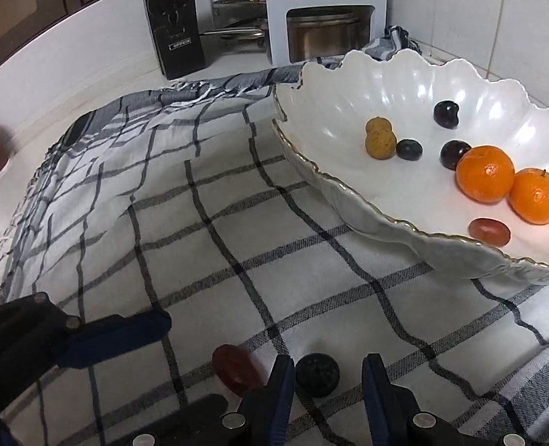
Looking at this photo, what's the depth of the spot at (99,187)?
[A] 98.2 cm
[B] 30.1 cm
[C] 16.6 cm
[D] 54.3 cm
[B]
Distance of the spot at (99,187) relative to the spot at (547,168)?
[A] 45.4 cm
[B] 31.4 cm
[A]
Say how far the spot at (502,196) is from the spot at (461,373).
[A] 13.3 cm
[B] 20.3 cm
[A]
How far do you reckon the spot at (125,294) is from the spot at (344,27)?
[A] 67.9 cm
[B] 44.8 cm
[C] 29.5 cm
[B]
